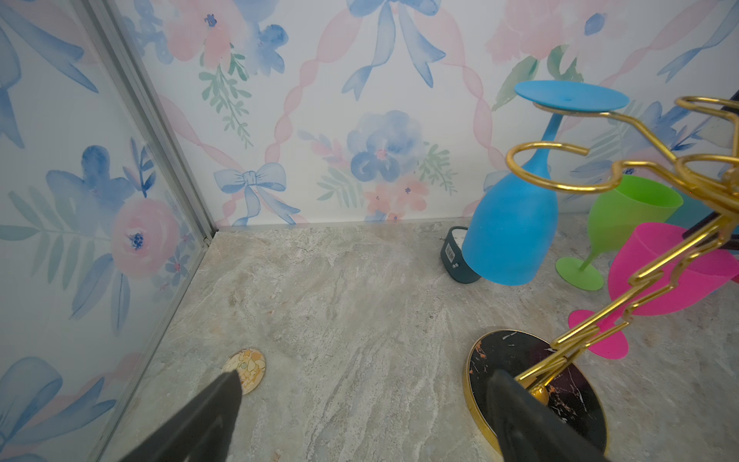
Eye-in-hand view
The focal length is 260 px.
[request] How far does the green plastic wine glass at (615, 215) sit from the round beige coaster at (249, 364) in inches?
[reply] 21.8 inches
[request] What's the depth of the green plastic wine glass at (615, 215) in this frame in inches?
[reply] 14.7 inches
